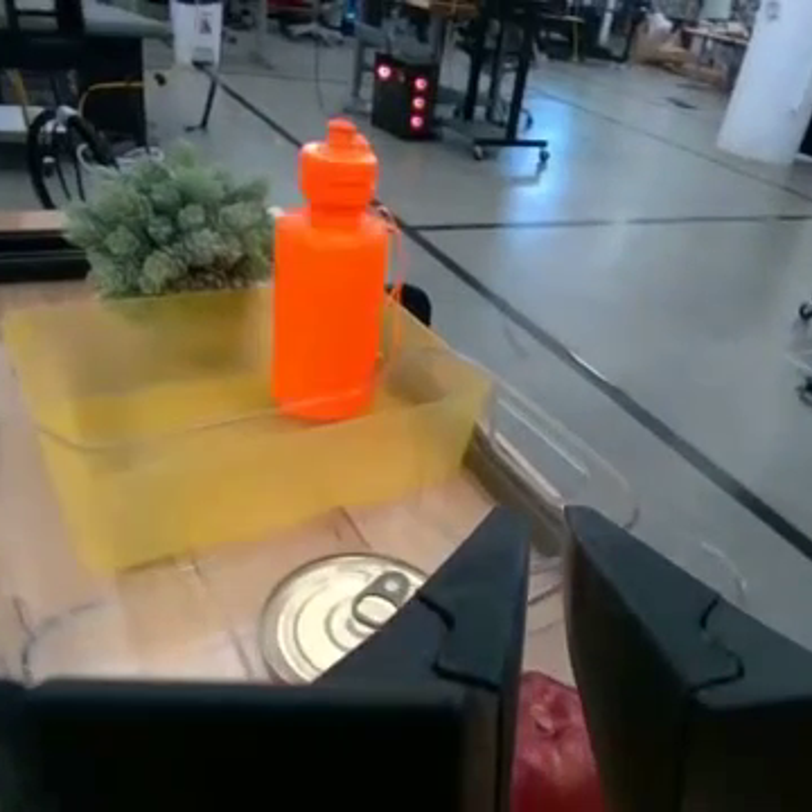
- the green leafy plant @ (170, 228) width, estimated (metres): 0.093
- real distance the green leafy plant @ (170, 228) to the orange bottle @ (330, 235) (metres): 0.122
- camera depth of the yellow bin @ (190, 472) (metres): 0.365
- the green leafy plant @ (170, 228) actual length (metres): 0.131
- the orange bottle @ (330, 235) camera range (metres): 0.453
